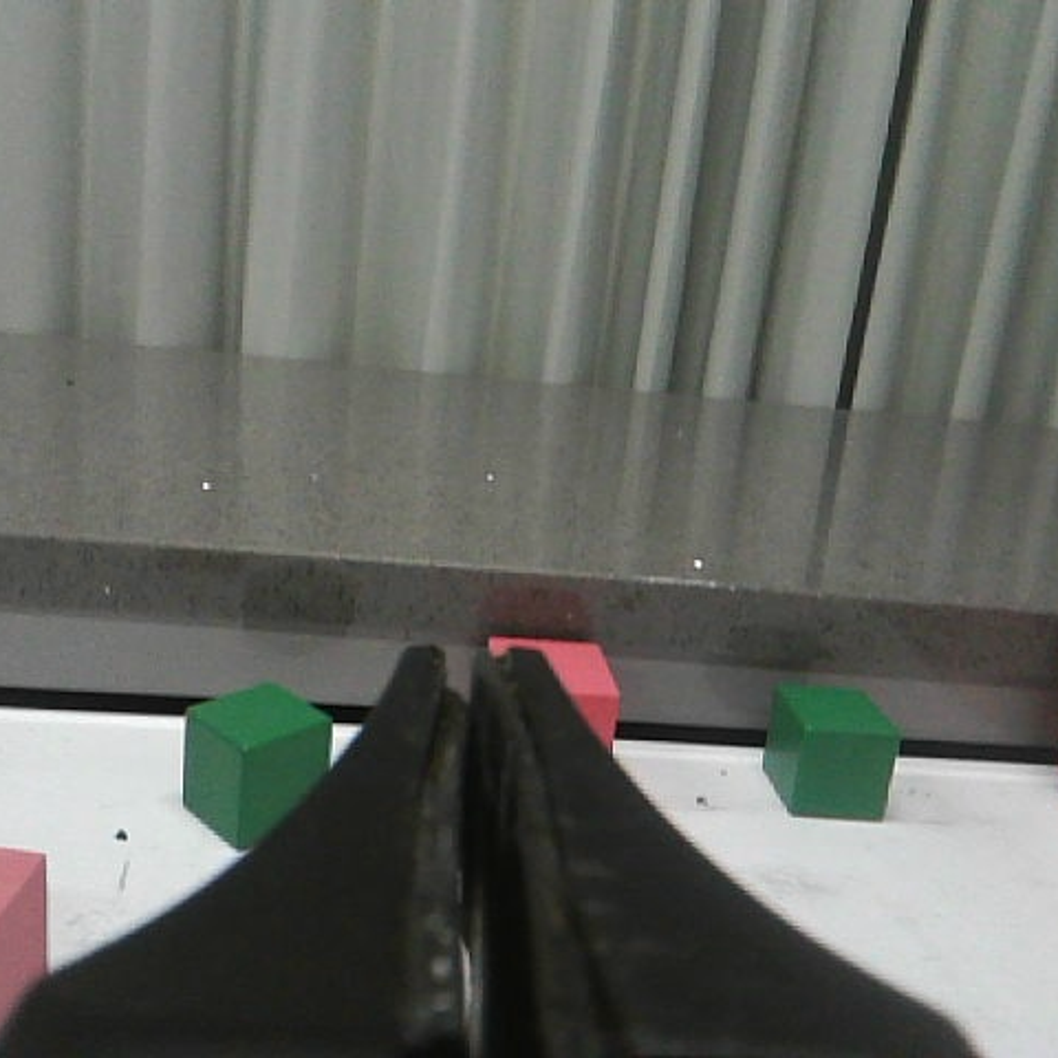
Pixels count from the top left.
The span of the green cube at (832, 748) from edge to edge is 6.5 cm.
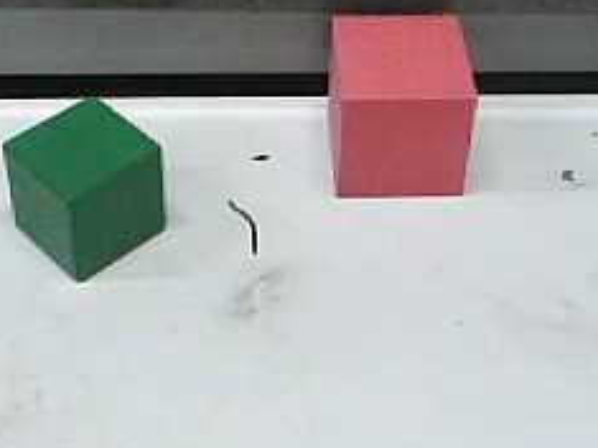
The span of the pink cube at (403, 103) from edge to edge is 6.4 cm.
